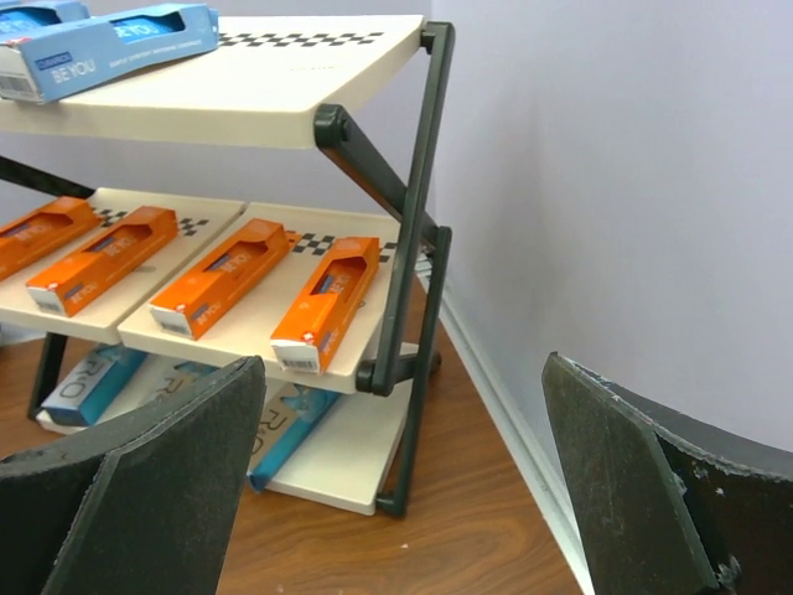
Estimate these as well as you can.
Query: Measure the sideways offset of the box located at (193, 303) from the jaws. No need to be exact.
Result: Left 7 inches.
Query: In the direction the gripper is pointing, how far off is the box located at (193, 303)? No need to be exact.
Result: 7 inches.
